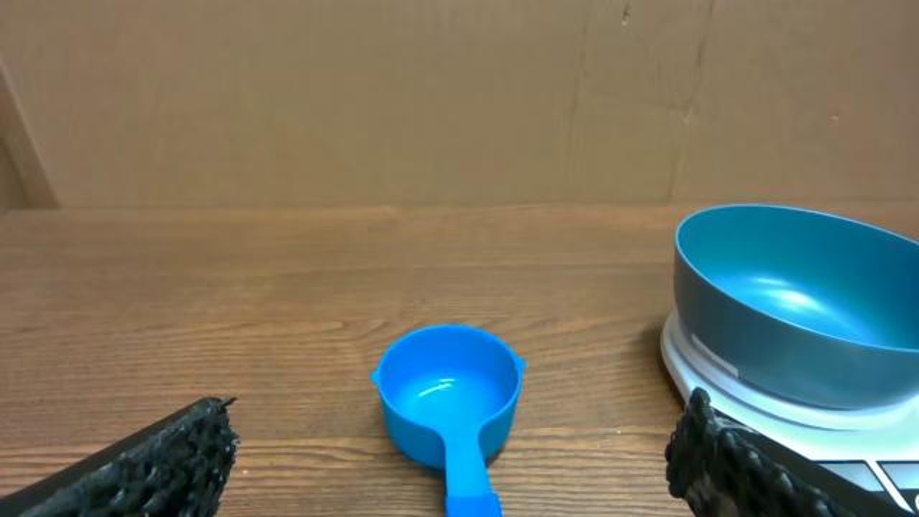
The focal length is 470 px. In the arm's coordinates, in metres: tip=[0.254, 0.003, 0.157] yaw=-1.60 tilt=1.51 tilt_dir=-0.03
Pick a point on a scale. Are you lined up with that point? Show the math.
Scale: at (859, 443)
Where the gripper would land if lowered vertically: below the image
Gap right in the image ≈ 0.236 m
Gap up in the image ≈ 0.116 m
Image right, in the arm's axes = (cos(yaw), sin(yaw)) = (cos(-1.60), sin(-1.60)) = (-0.029, -1.000)
Image up, in the arm's axes = (-sin(yaw), cos(yaw)) = (1.000, -0.029)
Move = gap right × image right + gap up × image up = 0.236 × (-0.029, -1.000) + 0.116 × (1.000, -0.029) = (0.109, -0.239) m
New position = tip + move = (0.254, 0.003) + (0.109, -0.239) = (0.363, -0.236) m
Length of the move = √(0.109² + (-0.239)²) = 0.263 m
Lined up (within 0.02 m)? 0.263 ≥ 0.02, so no
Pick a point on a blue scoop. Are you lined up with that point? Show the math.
Blue scoop: at (448, 375)
Where the gripper would land if lowered vertically: below the image
Gap right in the image ≈ -0.005 m
Gap up in the image ≈ 0.181 m
Image right, in the arm's axes = (cos(yaw), sin(yaw)) = (cos(-1.60), sin(-1.60)) = (-0.029, -1.000)
Image up, in the arm's axes = (-sin(yaw), cos(yaw)) = (1.000, -0.029)
Move = gap right × image right + gap up × image up = -0.005 × (-0.029, -1.000) + 0.181 × (1.000, -0.029) = (0.181, 0.000) m
New position = tip + move = (0.254, 0.003) + (0.181, 0.000) = (0.435, 0.003) m
Length of the move = √(0.181² + 0.000²) = 0.181 m
Lined up (within 0.02 m)? 0.181 ≥ 0.02, so no
